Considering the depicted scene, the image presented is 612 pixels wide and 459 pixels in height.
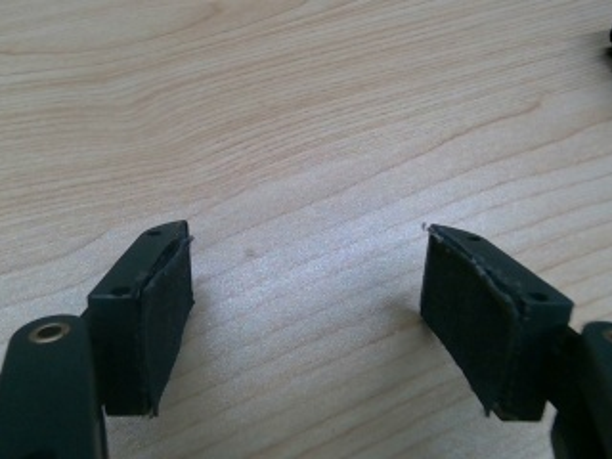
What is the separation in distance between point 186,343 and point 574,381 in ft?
0.255

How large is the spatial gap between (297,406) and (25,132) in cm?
11.9

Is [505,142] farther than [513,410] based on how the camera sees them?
Yes

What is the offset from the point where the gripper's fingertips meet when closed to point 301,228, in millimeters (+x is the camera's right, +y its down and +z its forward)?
(-1, -8, 7)

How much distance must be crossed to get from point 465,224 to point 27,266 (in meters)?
0.125

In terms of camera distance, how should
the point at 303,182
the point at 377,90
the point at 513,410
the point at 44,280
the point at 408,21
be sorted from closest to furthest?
the point at 513,410 < the point at 44,280 < the point at 303,182 < the point at 377,90 < the point at 408,21

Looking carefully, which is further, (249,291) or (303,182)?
(303,182)

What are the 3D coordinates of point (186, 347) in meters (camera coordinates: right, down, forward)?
(-0.029, 0.029, 0.100)

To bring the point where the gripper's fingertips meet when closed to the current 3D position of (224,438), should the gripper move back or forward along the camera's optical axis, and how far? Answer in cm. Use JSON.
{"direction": "back", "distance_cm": 2.4}

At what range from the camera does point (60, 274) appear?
105 millimetres

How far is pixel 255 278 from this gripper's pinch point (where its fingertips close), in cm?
1.4

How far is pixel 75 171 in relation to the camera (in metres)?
0.122

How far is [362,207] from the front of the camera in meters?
0.127

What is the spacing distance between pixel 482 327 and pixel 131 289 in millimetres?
61

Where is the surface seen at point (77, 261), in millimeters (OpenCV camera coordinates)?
(-62, 9, 107)

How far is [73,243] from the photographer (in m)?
0.110

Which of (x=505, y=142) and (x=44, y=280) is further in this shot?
(x=505, y=142)

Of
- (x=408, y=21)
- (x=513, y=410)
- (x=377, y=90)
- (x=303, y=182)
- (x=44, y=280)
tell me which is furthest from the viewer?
(x=408, y=21)

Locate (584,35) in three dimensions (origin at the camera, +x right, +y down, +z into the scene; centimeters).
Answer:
(11.7, -8.2, 18.5)

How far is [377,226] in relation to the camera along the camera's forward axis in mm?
124

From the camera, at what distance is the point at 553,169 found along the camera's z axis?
0.143 metres

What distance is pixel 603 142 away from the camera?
152 millimetres

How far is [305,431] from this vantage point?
93mm

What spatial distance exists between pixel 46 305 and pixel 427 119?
5.21 inches

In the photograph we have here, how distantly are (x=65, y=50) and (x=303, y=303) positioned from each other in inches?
5.17

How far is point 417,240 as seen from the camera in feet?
0.404

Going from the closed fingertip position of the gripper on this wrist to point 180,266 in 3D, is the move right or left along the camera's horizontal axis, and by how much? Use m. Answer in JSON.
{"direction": "left", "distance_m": 0.025}
